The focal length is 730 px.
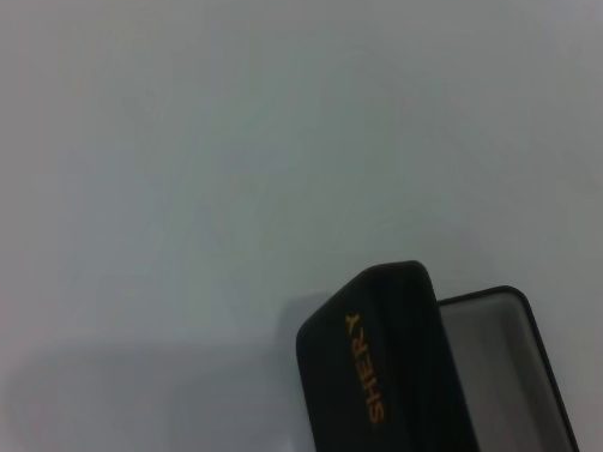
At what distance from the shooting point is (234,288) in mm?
301

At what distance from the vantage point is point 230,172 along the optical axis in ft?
1.05

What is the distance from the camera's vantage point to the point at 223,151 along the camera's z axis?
1.059 ft

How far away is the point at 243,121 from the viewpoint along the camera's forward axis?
0.33 metres

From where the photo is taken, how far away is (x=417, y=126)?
32.5 centimetres

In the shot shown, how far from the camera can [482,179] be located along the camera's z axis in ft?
1.04

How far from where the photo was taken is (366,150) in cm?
32.1

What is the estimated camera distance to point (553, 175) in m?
0.32
